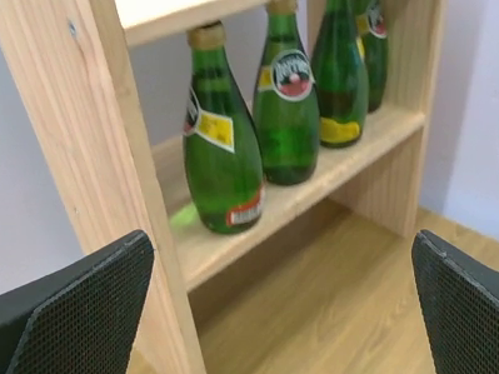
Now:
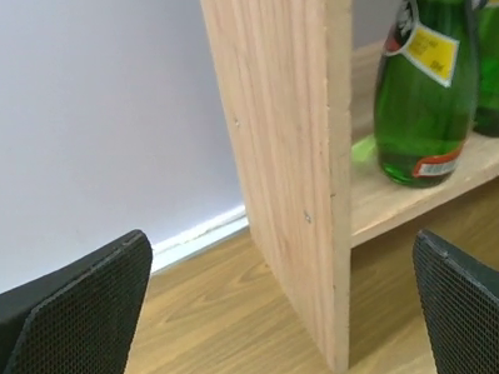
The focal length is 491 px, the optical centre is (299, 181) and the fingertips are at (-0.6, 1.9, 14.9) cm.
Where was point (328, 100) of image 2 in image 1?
[137, 173]
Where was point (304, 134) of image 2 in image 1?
[128, 204]
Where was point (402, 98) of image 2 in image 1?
[204, 167]
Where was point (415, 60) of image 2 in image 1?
[206, 136]
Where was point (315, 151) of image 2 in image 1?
[139, 216]
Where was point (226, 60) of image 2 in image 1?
[58, 158]
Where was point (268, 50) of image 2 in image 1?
[88, 144]
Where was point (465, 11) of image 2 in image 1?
[232, 97]
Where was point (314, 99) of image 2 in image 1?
[128, 174]
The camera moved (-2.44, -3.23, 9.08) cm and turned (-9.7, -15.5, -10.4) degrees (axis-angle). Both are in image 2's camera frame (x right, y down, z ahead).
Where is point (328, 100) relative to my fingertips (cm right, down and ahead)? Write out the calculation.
Same point in image 1: (137, 173)
Lens distortion: small
With the camera's turn undone = (137, 173) rotated by (9.7, 15.5, 10.4) degrees = (284, 75)
Disparity in x = 284 − 328 = -44 px
Pixels from centre = 284 − 299 = -15 px
Depth = (focal length × move right − pixels from centre × move ahead) ÷ disparity = (491 × (-2.44) − (-15) × 9.08) ÷ (-44) = (-1198.04 − (-136.2)) ÷ (-44) = -1061.84 ÷ (-44) = 24.1 cm
Right of the camera = (x − centre x) × depth ÷ focal length = (328 − 299) × 24.1 ÷ 491 = 1.4 cm
Down from the camera = (y − centre y) × depth ÷ focal length = (100 − 181) × 24.1 ÷ 491 = -4.0 cm
Offset = (right, down, depth) − fingertips = (1.4, -4.0, 24.1) − (-0.6, 1.9, 14.9) = (2.0, -5.9, 9.2) cm
Is that point where the fingertips would close? no
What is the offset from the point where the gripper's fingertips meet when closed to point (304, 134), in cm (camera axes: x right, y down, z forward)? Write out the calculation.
Same point in image 1: (128, 204)
Lens distortion: small
With the camera's turn undone = (128, 204) rotated by (9.7, 15.5, 10.4) degrees = (272, 103)
Disparity in x = 272 − 304 = -32 px
Pixels from centre = 272 − 299 = -27 px
Depth = (focal length × move right − pixels from centre × move ahead) ÷ disparity = (491 × (-2.44) − (-27) × 9.08) ÷ (-32) = (-1198.04 − (-245.16)) ÷ (-32) = -952.88 ÷ (-32) = 29.8 cm
Right of the camera = (x − centre x) × depth ÷ focal length = (304 − 299) × 29.8 ÷ 491 = 0.3 cm
Down from the camera = (y − centre y) × depth ÷ focal length = (134 − 181) × 29.8 ÷ 491 = -2.9 cm
Offset = (right, down, depth) − fingertips = (0.3, -2.9, 29.8) − (-0.6, 1.9, 14.9) = (0.9, -4.8, 14.9) cm
Is that point where the fingertips would close? no
